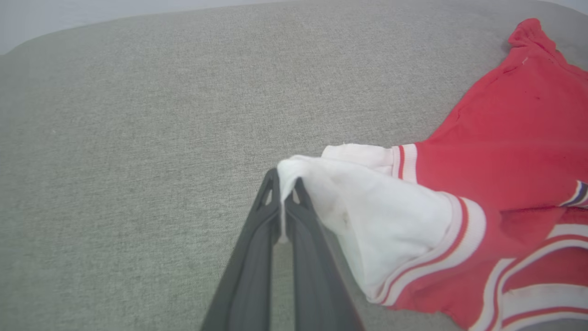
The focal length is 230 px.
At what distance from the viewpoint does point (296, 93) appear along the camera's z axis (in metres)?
0.21

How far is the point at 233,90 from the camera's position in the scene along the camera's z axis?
0.709 ft

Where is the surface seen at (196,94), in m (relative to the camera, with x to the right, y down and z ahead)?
(-0.092, -0.061, 0.213)

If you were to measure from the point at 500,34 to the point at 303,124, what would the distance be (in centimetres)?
33.4

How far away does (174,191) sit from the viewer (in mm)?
160

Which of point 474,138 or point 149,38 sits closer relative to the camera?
point 474,138

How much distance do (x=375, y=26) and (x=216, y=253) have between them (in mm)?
321

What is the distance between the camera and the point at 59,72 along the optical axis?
242mm

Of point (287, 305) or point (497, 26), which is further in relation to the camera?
point (497, 26)

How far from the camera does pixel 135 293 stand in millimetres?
130

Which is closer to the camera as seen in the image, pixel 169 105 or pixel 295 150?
pixel 295 150

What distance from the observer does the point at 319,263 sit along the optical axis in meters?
0.06

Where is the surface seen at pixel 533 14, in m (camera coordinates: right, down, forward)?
(0.428, -0.255, 0.366)

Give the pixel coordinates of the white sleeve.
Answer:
(368, 216)

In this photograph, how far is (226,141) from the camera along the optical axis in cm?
18.3

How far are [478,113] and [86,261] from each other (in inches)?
12.95

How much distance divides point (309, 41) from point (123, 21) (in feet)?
0.95

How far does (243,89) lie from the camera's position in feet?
0.71
